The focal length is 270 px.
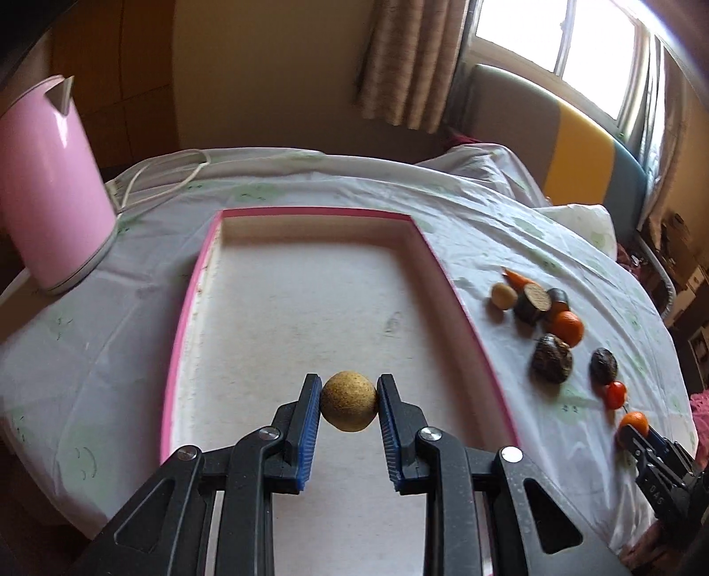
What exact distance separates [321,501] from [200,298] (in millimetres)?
155

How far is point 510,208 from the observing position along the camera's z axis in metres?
0.40

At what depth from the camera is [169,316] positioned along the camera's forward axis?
0.18 meters

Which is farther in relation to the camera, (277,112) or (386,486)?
(277,112)

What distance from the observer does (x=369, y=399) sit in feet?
0.36

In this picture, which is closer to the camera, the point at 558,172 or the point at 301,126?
the point at 558,172

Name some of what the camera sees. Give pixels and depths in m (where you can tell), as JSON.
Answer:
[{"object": "white cord", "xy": [196, 172]}, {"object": "small tan round fruit", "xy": [348, 401], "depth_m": 0.107}, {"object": "pink kettle", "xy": [48, 186]}, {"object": "pink-rimmed tray", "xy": [465, 319], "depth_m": 0.181}]

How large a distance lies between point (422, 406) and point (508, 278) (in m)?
0.20

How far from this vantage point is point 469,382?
6.82 inches

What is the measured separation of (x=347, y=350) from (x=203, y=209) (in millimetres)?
243

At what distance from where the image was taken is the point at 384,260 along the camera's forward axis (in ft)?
0.82

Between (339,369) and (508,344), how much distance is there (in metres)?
0.16

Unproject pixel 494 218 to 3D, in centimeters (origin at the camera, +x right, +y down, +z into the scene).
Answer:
(21.7, -13.6, 34.8)

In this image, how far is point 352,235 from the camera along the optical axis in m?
0.26

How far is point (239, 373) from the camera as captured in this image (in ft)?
0.53

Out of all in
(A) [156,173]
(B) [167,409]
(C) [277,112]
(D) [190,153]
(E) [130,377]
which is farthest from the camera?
(C) [277,112]

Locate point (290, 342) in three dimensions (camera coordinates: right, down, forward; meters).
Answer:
(-0.040, 0.022, 0.181)

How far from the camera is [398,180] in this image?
36.9cm
